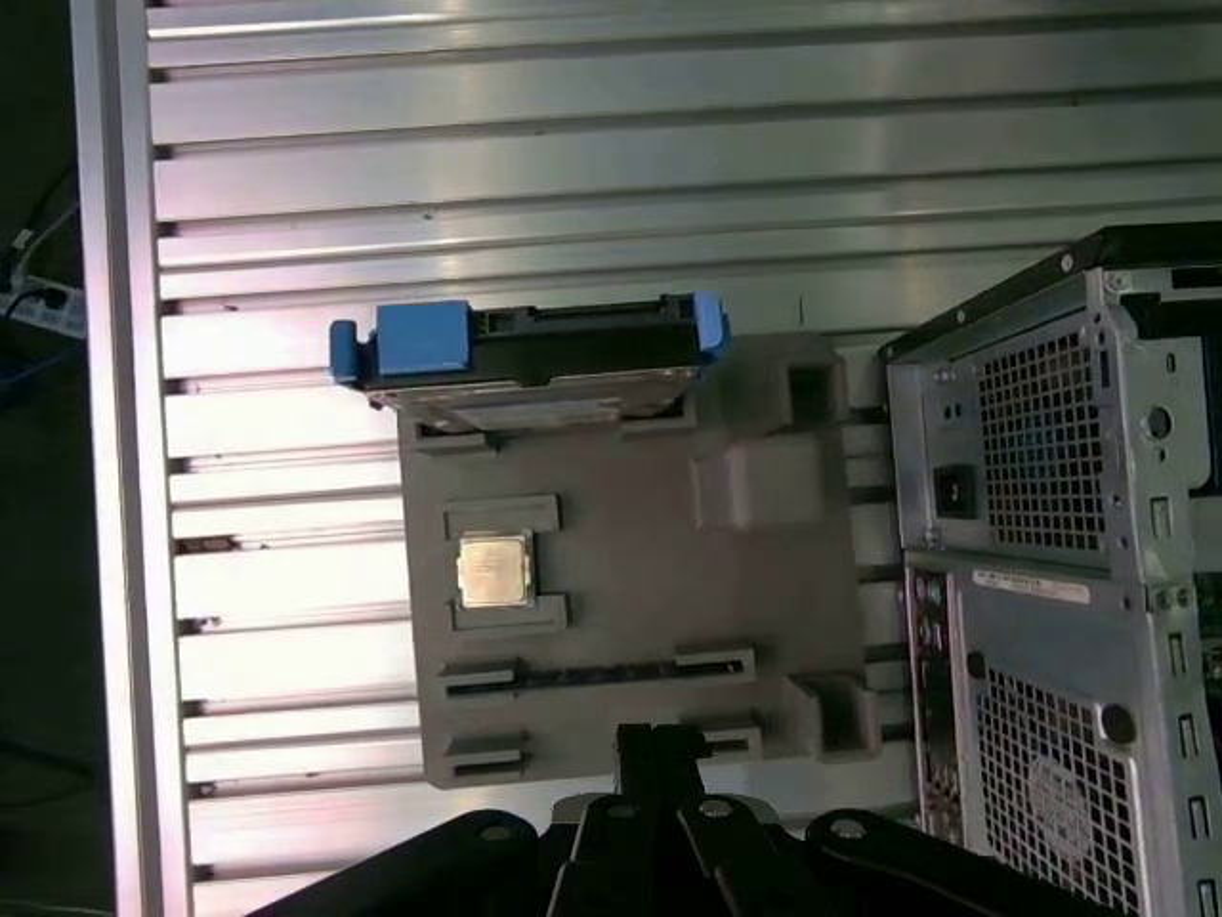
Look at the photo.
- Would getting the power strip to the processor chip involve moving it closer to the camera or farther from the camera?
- Closer
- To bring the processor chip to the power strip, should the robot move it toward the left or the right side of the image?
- Left
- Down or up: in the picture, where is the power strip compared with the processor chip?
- Up
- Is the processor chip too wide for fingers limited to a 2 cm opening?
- Yes
